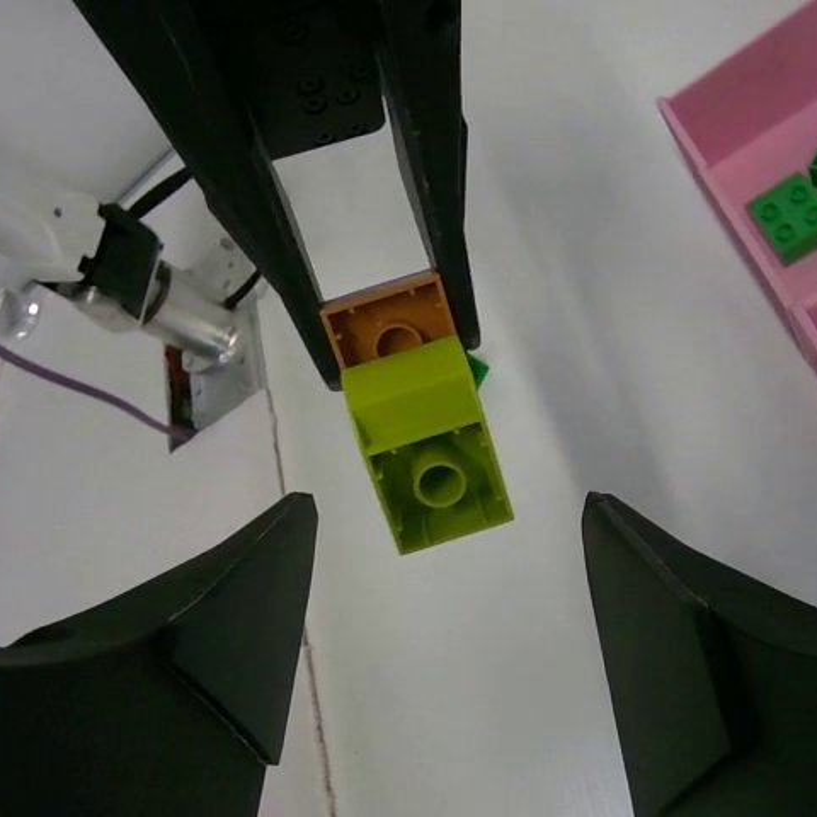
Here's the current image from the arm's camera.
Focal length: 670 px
which direction does the orange brick at (x=397, y=315) need to be dragged to reach the green lego at (x=794, y=217), right or left?
=> Right
The green brick at (x=416, y=407) is fixed in place; which horizontal direction should the green lego at (x=794, y=217) be shifted to reach it?
=> Left
The green lego at (x=794, y=217) won't move. To reach it, does the green brick at (x=416, y=407) go up or down in the image?
=> Up
If the robot picked up the green brick at (x=416, y=407) and set it down at the green lego at (x=794, y=217), would the object move farther from the camera or closer to the camera?
=> Farther
Assess: does a 23 millimeters forward motion of the gripper take the fingertips past the orange brick at (x=397, y=315)?
=> Nope
